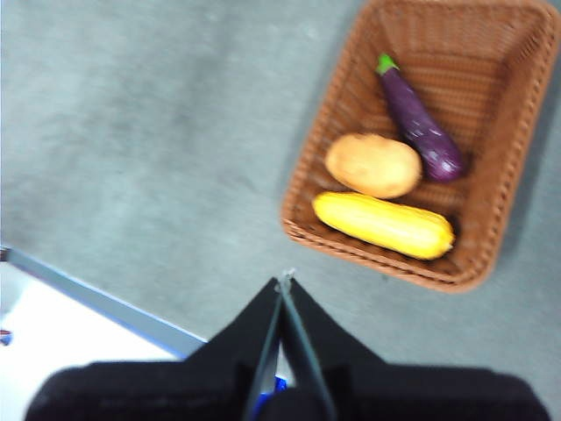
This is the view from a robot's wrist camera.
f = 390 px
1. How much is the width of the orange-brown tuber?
5.7 cm.
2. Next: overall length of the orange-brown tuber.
9.3 cm.
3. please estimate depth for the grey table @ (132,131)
56.6 cm.
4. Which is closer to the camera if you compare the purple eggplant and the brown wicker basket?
The purple eggplant.
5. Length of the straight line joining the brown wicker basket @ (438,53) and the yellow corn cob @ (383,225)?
22.1 cm.
